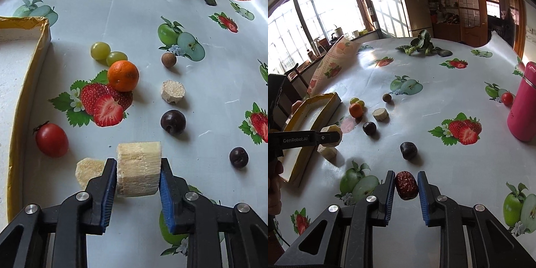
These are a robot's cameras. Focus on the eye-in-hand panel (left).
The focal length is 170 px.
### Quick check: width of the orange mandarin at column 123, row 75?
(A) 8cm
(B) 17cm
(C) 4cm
C

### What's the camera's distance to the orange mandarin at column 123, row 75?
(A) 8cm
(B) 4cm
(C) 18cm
C

